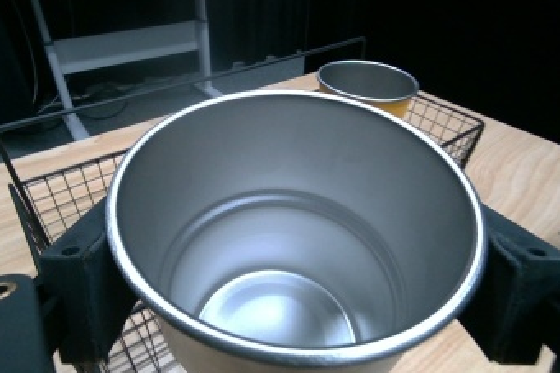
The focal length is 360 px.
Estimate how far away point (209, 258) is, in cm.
12.5
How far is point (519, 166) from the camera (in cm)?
41.0
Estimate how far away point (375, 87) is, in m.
0.342
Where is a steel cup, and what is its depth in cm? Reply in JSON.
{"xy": [294, 235], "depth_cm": 13.1}
